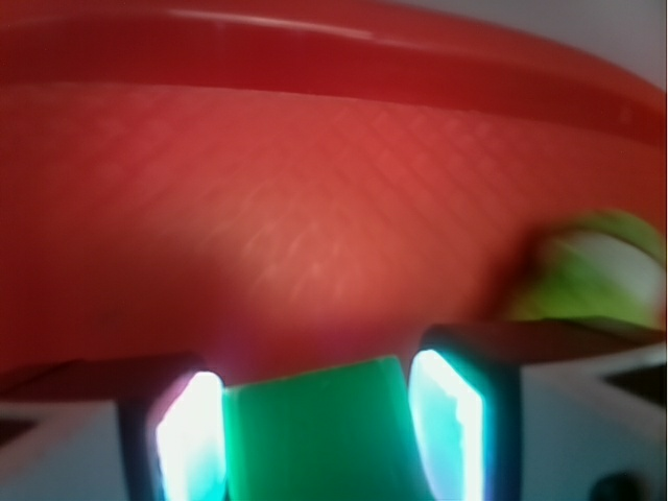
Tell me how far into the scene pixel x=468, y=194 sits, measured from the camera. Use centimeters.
11.3 centimeters

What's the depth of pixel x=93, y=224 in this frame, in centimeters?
8.5 centimeters

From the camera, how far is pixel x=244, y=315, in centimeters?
9.3 centimeters

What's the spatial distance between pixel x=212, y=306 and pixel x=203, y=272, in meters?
0.009 meters

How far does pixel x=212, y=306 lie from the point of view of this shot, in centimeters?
9.1 centimeters

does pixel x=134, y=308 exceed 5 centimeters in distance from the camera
Yes

